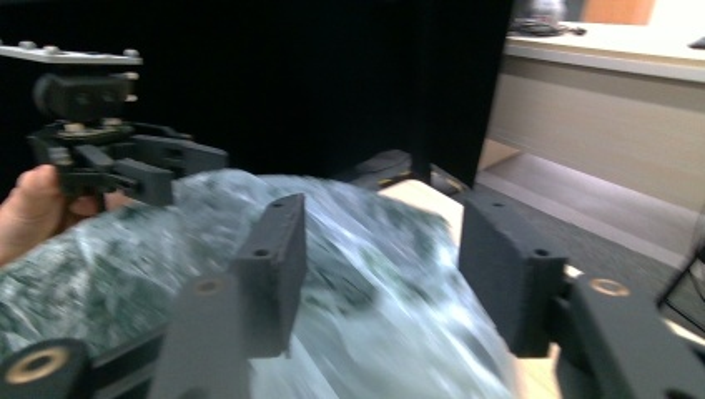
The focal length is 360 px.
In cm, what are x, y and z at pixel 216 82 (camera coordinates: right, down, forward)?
(-47.3, -40.8, 126.4)

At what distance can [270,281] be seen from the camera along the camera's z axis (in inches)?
3.03

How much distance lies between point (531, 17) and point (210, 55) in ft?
4.664

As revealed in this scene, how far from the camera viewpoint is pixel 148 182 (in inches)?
8.40

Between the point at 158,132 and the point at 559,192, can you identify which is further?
the point at 559,192

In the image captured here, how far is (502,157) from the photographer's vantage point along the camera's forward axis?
2189 mm

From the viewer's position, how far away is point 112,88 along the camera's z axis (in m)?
0.278

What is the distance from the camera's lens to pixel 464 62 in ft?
4.747

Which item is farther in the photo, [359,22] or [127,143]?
[359,22]

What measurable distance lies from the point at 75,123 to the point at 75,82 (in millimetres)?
30

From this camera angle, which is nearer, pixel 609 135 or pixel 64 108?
pixel 64 108

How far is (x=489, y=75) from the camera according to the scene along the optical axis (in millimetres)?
1380

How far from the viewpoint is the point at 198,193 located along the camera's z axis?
0.235 metres

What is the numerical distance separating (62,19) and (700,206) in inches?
81.45

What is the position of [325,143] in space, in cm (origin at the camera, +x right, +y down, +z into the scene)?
(-12.3, -25.1, 166.7)

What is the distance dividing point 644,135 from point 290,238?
1.645 m

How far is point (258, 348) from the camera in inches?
3.24
